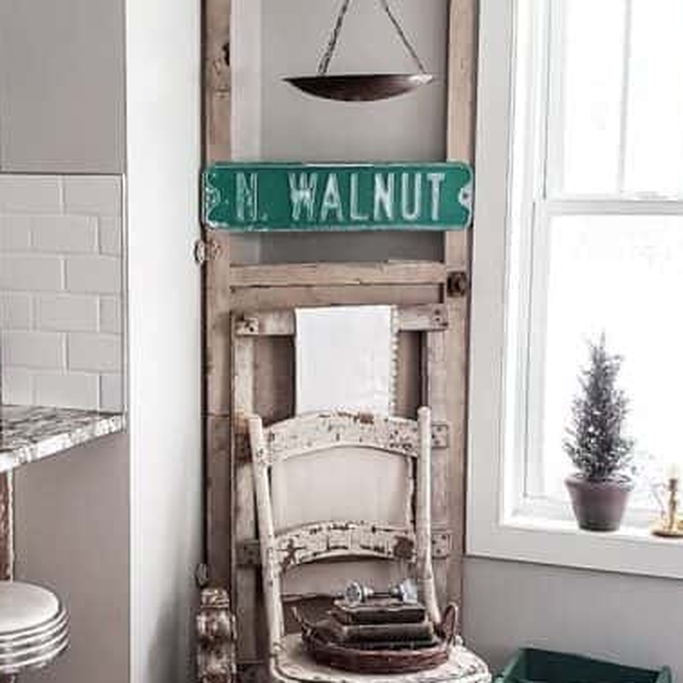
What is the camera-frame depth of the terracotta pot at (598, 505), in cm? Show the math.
Edges: (565, 487), (631, 487)
Actual span across the line of sight ≈ 15.0 cm
Span in the image = 631 − 565 = 66 px
Focal length ≈ 1580 px
Distance from the camera = focal length × actual span ÷ span in the image = 1580 × 15.0 ÷ 66 = 359.1 cm
